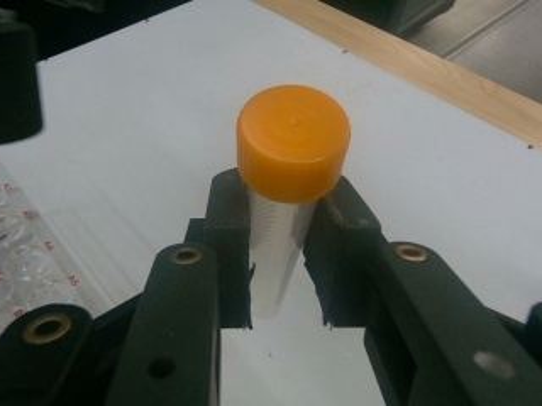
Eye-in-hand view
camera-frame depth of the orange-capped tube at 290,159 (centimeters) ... 5.7
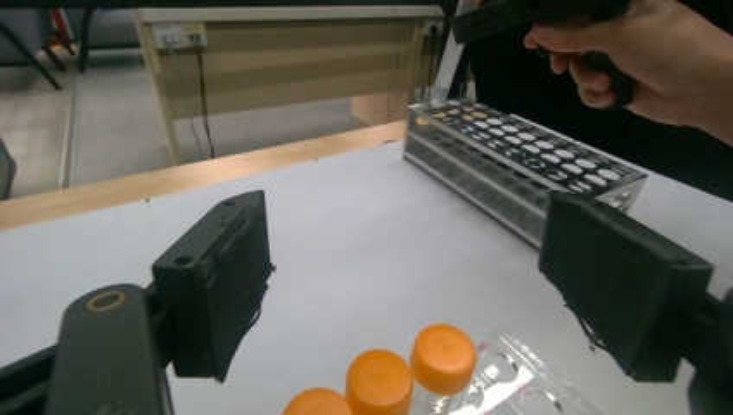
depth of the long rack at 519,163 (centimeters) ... 35.2
